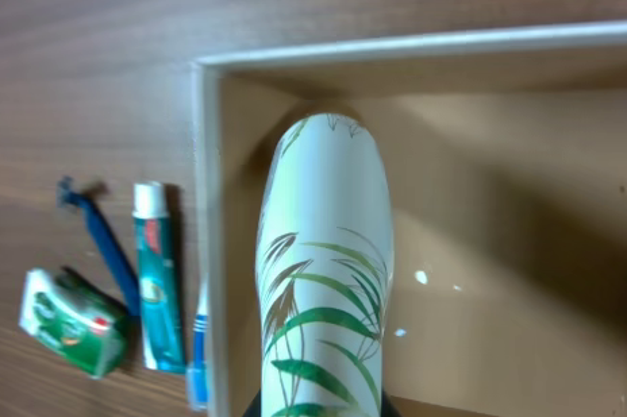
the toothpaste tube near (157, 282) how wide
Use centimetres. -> 2.5cm
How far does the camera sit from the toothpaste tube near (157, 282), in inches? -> 12.1in
